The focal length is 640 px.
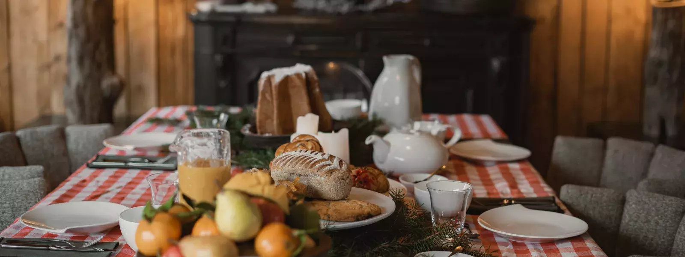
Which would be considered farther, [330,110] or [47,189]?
[330,110]

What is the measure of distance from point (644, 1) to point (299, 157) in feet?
10.6

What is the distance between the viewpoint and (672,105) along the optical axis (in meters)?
3.22

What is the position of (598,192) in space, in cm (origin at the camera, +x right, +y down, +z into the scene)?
(57, 14, 142)

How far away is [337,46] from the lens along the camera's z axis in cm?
341

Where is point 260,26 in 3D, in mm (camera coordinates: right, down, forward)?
(-440, -543, 3406)

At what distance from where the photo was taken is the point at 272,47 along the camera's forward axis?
343 centimetres

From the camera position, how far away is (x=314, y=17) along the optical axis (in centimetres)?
334

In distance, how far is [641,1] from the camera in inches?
144

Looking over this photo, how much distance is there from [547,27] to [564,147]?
1.89 metres

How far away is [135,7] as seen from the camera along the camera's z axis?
378 centimetres

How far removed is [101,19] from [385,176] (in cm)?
227

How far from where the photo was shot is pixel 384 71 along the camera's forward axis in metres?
1.98

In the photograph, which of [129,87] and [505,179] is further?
[129,87]

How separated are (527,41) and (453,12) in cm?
44

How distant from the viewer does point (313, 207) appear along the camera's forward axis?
0.97 m

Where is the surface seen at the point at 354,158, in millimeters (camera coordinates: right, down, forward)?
(30, 77, 1646)

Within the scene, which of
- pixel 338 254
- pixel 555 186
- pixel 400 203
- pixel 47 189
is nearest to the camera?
pixel 338 254

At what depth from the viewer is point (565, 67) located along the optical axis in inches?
151

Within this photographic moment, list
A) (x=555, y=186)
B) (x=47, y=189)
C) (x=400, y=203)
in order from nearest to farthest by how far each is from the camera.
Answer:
(x=400, y=203)
(x=47, y=189)
(x=555, y=186)

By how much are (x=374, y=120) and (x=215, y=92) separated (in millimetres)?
1824

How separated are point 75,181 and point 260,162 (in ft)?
1.40
